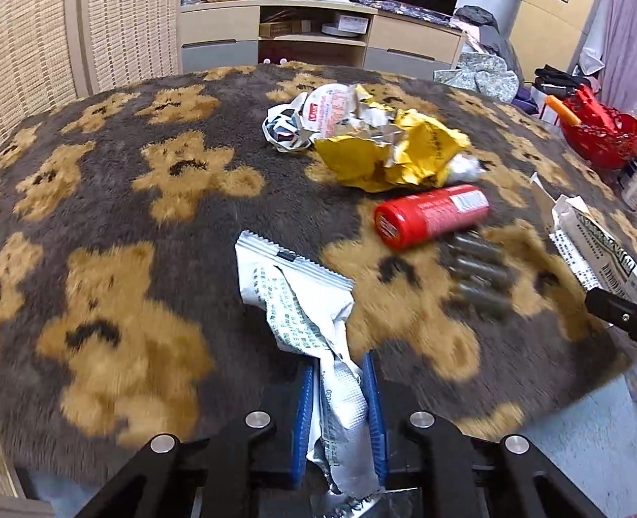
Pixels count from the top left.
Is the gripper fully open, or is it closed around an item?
The gripper is closed around a silvery-white wrapper.
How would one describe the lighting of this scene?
Bright and fairly even
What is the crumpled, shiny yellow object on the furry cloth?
A crumpled foil wrapper
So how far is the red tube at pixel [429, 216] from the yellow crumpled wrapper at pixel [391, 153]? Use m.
0.053
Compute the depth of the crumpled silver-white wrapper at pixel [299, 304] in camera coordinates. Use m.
0.120
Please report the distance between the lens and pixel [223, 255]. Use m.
0.188
